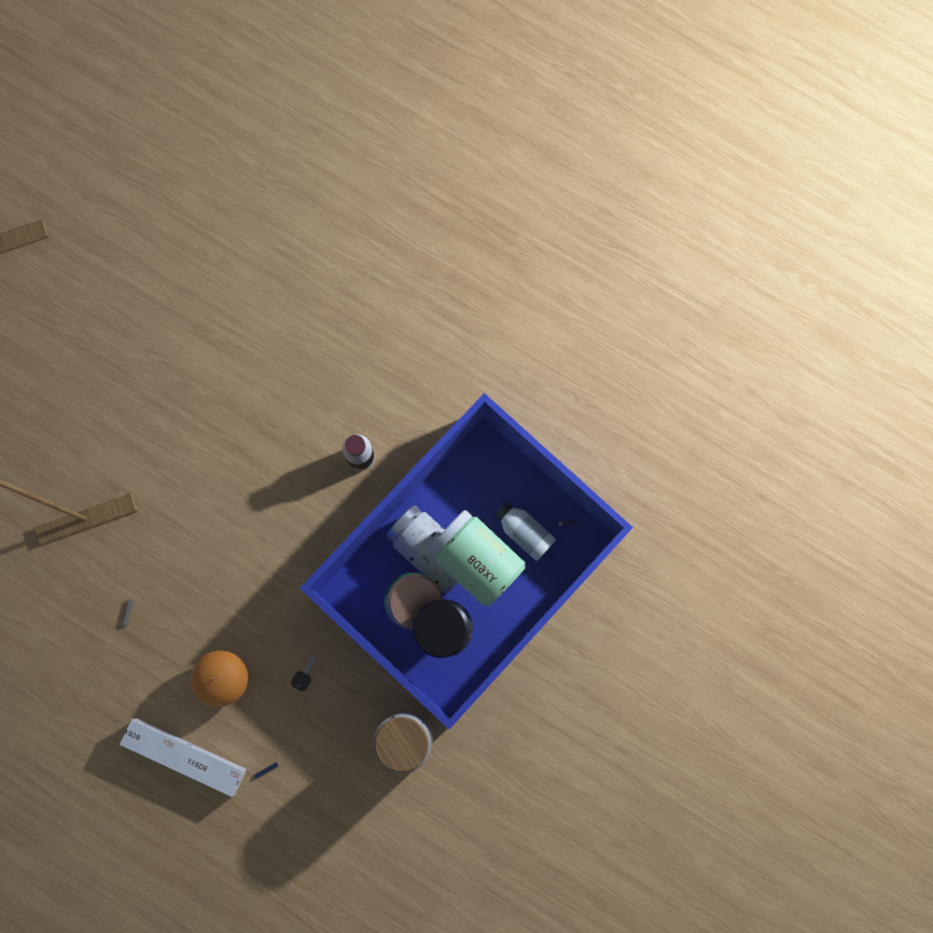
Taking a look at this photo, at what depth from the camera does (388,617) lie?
203.1cm

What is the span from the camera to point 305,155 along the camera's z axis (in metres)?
2.155

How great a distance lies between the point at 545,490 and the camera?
2.064 m

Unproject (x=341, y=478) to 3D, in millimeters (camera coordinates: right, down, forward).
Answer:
(-198, 18, 2069)

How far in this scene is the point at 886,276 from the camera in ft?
6.972

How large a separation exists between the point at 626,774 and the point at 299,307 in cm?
89.8

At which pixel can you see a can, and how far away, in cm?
(442, 628), 191.5 cm

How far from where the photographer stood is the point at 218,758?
1968 millimetres

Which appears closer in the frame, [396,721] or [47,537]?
[396,721]

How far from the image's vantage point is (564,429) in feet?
6.832

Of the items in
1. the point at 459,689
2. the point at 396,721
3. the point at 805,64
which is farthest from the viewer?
the point at 805,64

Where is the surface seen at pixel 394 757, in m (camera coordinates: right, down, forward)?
(-0.102, 0.412, 1.856)

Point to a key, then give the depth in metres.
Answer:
(303,676), 2.015 metres

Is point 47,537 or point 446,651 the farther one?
point 47,537

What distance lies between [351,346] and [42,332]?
497mm

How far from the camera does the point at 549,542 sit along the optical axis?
200.6 cm

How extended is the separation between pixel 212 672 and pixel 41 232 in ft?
2.531

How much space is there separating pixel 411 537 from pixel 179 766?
0.487m

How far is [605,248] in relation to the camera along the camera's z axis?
6.992 ft
